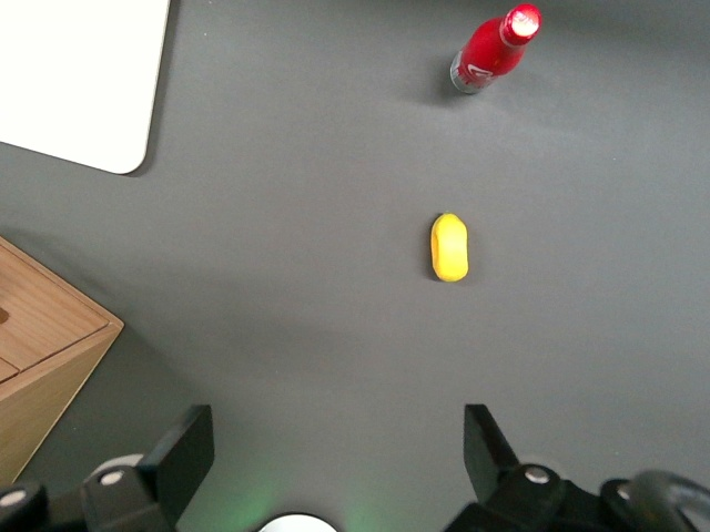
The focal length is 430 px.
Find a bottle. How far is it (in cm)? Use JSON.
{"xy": [494, 49], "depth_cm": 37.4}
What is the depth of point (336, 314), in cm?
57.6
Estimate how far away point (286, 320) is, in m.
0.578
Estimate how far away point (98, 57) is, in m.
0.507
